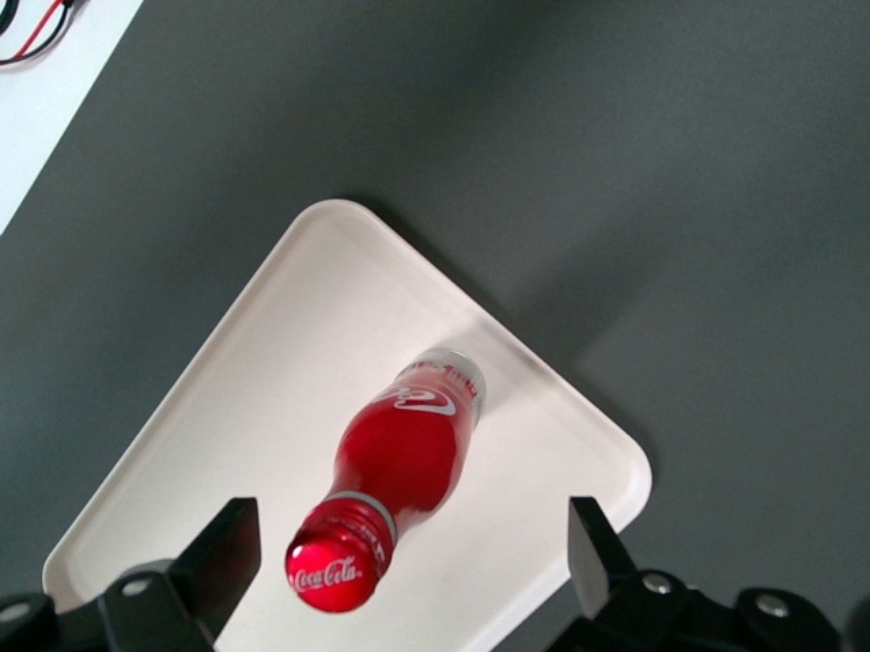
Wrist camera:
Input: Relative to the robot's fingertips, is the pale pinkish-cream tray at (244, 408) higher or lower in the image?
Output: higher
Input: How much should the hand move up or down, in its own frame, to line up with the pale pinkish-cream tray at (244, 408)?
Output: down: 0.022m
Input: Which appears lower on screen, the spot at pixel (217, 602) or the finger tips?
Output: the spot at pixel (217, 602)
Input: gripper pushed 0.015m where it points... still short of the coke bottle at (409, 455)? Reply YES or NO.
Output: YES
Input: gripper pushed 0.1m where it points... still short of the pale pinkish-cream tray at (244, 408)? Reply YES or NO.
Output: YES
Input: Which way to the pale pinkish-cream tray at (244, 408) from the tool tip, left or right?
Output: left
